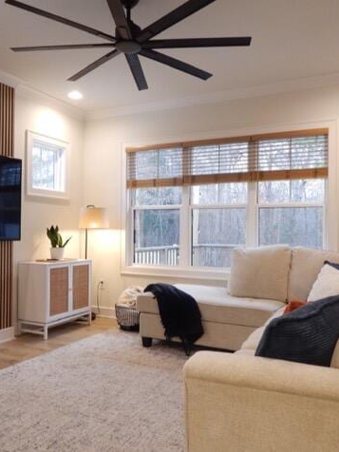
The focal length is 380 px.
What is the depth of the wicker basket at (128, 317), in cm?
421.9
